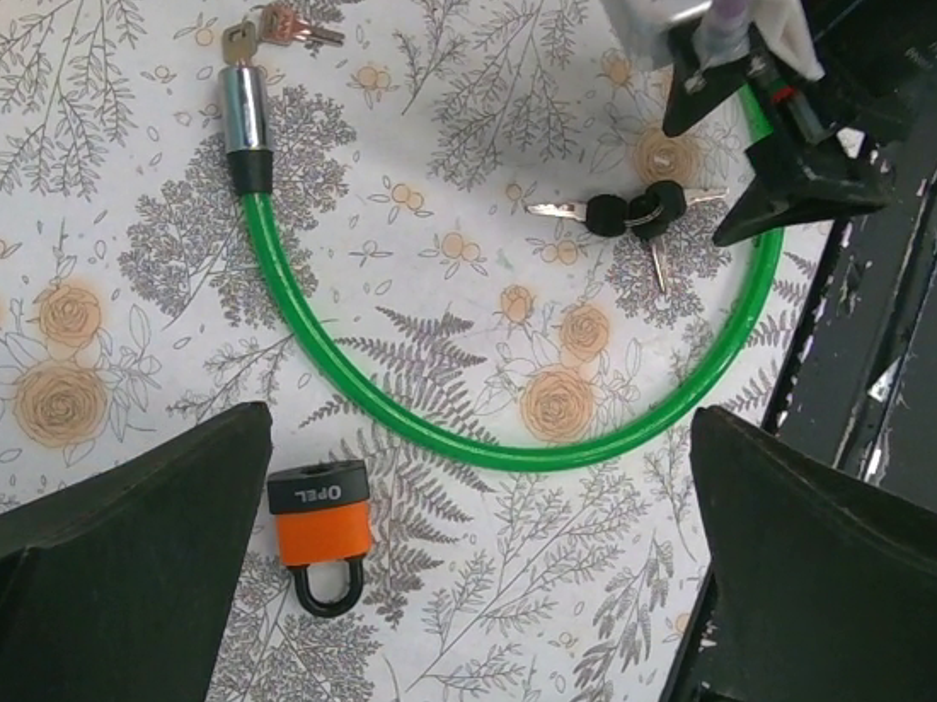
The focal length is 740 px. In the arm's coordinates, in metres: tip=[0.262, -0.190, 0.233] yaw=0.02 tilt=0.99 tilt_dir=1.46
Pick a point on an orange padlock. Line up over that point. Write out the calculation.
Orange padlock: pixel (316, 518)
Where the gripper would land: (399, 407)
Error right in the image ≈ -0.038 m
Error up in the image ≈ -0.050 m
Image right, in the arm's axes = (cos(yaw), sin(yaw)) = (cos(0.02), sin(0.02)) = (1.000, 0.020)
Image up, in the arm's axes = (-sin(yaw), cos(yaw)) = (-0.020, 1.000)
Move = error right * image right + error up * image up = -0.038 * (1.000, 0.020) + (-0.050) * (-0.020, 1.000) = (-0.037, -0.051) m
New position = tip + move = (0.262, -0.190) + (-0.037, -0.051) = (0.225, -0.241) m
Distance to move = sqrt((-0.037)^2 + (-0.051)^2) = 0.063 m
Lined up before moving (within 0.02 m)? 0.063 >= 0.02, so no
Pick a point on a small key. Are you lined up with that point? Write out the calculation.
Small key: pixel (276, 28)
Where the gripper would land: (399, 407)
Error right in the image ≈ -0.064 m
Error up in the image ≈ 0.184 m
Image right, in the arm's axes = (cos(yaw), sin(yaw)) = (cos(0.02), sin(0.02)) = (1.000, 0.020)
Image up, in the arm's axes = (-sin(yaw), cos(yaw)) = (-0.020, 1.000)
Move = error right * image right + error up * image up = -0.064 * (1.000, 0.020) + 0.184 * (-0.020, 1.000) = (-0.068, 0.183) m
New position = tip + move = (0.262, -0.190) + (-0.068, 0.183) = (0.194, -0.007) m
Distance to move = sqrt((-0.068)^2 + 0.183^2) = 0.195 m
Lined up (within 0.02 m)? 0.195 >= 0.02, so no
